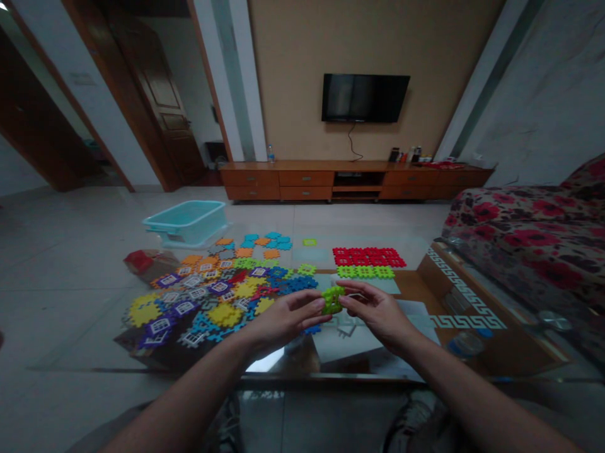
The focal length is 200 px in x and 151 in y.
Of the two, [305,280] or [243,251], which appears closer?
[305,280]

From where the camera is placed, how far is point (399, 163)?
6.984 ft

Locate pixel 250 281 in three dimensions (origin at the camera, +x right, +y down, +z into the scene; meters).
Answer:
(-0.142, 0.199, 0.548)

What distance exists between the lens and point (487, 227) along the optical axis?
0.937 meters

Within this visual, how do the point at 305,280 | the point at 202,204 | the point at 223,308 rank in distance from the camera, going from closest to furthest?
1. the point at 223,308
2. the point at 305,280
3. the point at 202,204

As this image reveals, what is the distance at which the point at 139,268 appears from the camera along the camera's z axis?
1.075 metres

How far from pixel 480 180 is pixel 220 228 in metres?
2.356

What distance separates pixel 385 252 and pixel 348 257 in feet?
0.453

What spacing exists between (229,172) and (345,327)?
173.8 centimetres

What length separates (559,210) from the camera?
0.907 m

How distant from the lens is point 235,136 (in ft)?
6.245

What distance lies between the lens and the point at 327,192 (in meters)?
1.932

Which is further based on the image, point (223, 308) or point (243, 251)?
point (243, 251)

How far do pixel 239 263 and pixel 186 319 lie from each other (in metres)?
0.219

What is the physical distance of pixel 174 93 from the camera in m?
2.324

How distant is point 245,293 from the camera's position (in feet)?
1.682

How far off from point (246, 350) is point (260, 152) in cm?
214.5

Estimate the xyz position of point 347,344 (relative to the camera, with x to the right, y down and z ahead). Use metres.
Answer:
(0.134, 0.461, 0.574)

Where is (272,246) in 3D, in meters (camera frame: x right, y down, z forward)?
(-0.107, 0.094, 0.717)

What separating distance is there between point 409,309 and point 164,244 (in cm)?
96.7

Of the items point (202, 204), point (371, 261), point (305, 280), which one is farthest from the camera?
point (202, 204)

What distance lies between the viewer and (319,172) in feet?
5.922
